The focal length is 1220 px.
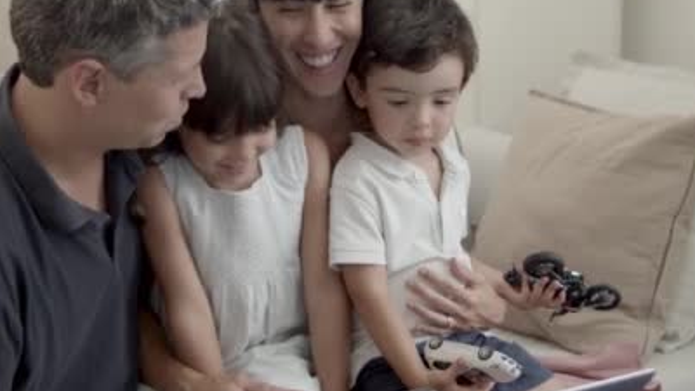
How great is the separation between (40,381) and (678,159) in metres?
1.08

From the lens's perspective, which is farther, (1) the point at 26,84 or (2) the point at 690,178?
(2) the point at 690,178

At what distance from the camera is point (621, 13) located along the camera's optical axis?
2749 millimetres

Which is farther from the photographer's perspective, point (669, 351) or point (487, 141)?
point (487, 141)

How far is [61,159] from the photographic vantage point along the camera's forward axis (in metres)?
1.37

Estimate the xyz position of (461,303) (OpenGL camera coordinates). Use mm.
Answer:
(156, -148, -1666)

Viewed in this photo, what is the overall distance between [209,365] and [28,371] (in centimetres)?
26

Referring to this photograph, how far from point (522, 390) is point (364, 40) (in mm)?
527

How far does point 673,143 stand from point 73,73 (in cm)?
106

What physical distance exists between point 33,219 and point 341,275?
1.53 feet

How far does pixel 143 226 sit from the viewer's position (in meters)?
1.53

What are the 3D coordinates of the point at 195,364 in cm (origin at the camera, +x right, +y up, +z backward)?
(-19, -21, -152)

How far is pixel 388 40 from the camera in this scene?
1.66 metres

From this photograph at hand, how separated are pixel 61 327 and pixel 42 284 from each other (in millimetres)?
64

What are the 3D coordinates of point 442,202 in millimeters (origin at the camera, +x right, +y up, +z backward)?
(134, -10, -1724)

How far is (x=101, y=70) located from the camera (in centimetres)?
127

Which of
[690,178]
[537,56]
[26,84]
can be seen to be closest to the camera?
[26,84]

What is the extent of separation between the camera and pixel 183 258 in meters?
1.52

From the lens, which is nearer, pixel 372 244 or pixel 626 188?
pixel 372 244

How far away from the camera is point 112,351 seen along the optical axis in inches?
57.9

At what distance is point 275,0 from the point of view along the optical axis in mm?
1688

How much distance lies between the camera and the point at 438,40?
1.64 metres

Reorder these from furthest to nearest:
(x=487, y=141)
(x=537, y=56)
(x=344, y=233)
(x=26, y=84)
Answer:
(x=537, y=56) → (x=487, y=141) → (x=344, y=233) → (x=26, y=84)
